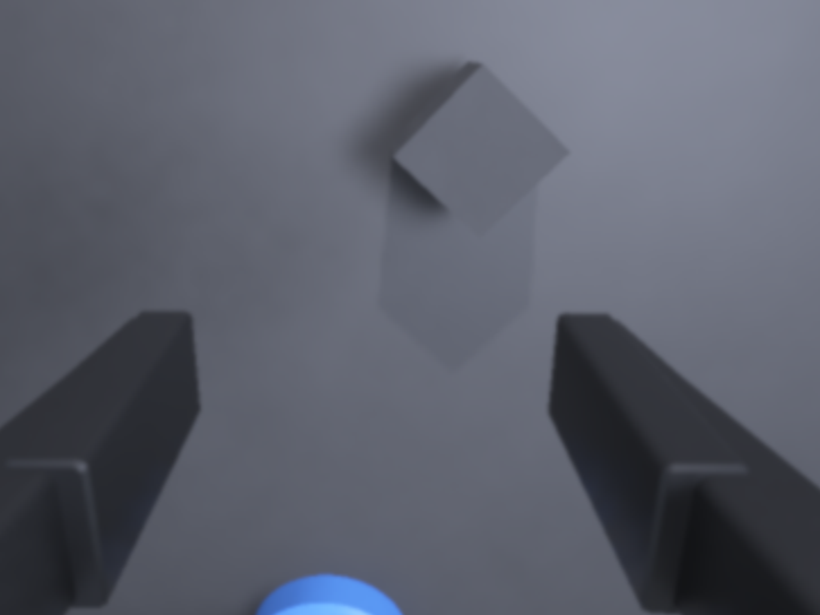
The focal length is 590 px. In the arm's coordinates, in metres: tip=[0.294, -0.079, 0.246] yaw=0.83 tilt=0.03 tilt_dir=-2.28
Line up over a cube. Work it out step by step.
Cube: pixel (477, 148)
Going straight down, the gripper lands at: (385, 175)
Error right in the picture ≈ 0.033 m
Error up in the picture ≈ 0.020 m
Picture right, in the arm's axes = (cos(yaw), sin(yaw)) = (cos(0.83), sin(0.83)) = (0.675, 0.738)
Picture up, in the arm's axes = (-sin(yaw), cos(yaw)) = (-0.738, 0.675)
Move = error right · picture right + error up · picture up = 0.033 · (0.675, 0.738) + 0.020 · (-0.738, 0.675) = (0.008, 0.038) m
New position = tip + move = (0.294, -0.079) + (0.008, 0.038) = (0.302, -0.041) m
Length of the move = √(0.008² + 0.038²) = 0.039 m
Lined up before moving (within 0.02 m)? 0.039 ≥ 0.02, so no
